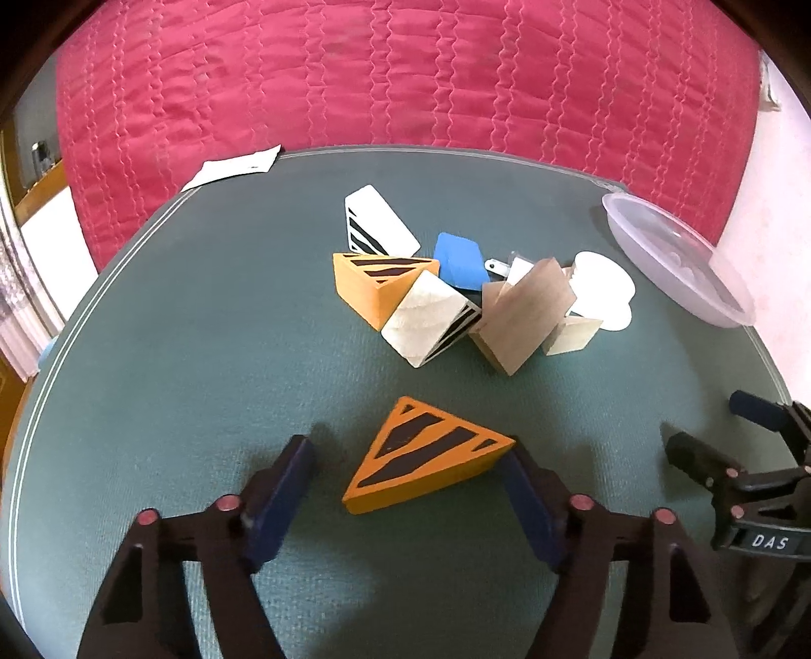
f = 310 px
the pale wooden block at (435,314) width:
41 mm
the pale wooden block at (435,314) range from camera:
146 mm
